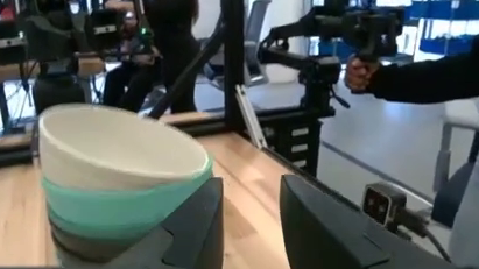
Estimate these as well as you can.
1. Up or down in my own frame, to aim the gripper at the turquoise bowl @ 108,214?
down
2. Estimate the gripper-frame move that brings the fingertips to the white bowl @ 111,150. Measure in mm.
114 millimetres to the left, then 95 millimetres down, then 249 millimetres forward
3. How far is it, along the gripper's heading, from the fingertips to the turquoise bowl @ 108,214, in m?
0.140 metres
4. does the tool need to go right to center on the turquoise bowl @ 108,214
no
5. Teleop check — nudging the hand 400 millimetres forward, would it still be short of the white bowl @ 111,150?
no
